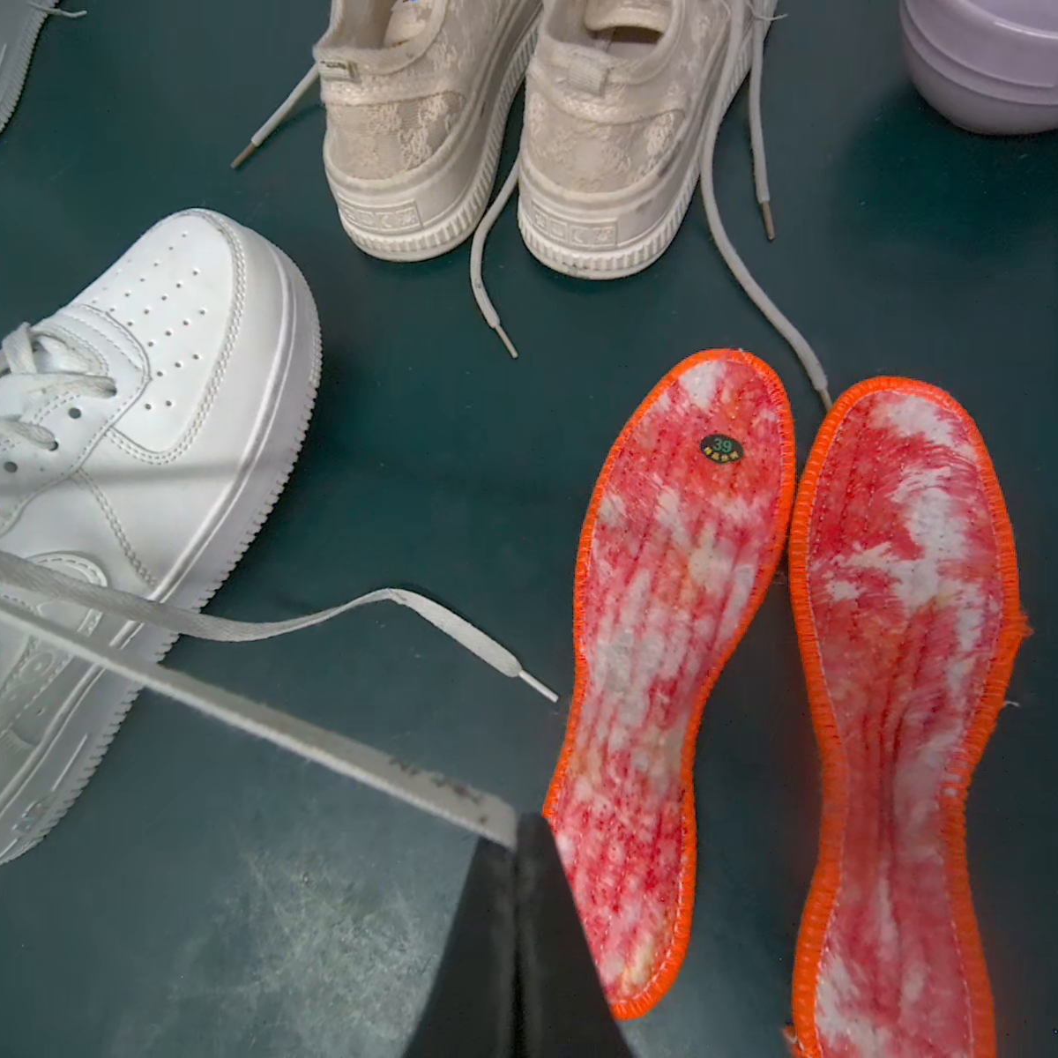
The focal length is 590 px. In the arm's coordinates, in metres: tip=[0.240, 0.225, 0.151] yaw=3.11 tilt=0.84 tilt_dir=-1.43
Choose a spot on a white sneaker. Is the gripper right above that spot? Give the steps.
White sneaker: pixel (155, 394)
Where the gripper would land: (528, 864)
Error right in the image ≈ -0.148 m
Error up in the image ≈ 0.134 m
Image right, in the arm's axes = (cos(yaw), sin(yaw)) = (cos(3.11), sin(3.11)) = (-1.000, 0.032)
Image up, in the arm's axes = (-sin(yaw), cos(yaw)) = (-0.032, -1.000)
Move = error right × image right + error up × image up = -0.148 × (-1.000, 0.032) + 0.134 × (-0.032, -1.000) = (0.144, -0.139) m
New position = tip + move = (0.240, 0.225) + (0.144, -0.139) = (0.384, 0.086) m
Length of the move = √(0.144² + (-0.139)²) = 0.200 m
Lined up (within 0.02 m)? 0.200 ≥ 0.02, so no
